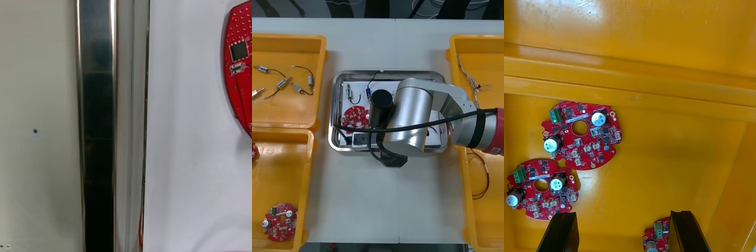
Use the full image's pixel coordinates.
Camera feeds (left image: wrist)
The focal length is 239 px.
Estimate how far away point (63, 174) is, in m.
0.106
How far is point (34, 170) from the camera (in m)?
0.106
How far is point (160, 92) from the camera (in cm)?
9.4
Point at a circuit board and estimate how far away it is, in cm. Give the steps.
Pixel: (241, 67)
Endpoints: (238, 5), (238, 121)
Apparent span = 121 - 5 = 116 px
Physical span: about 4.2 cm
Distance from the camera = focal length * physical span / apparent span = 239 * 4.2 / 116 = 8.7 cm
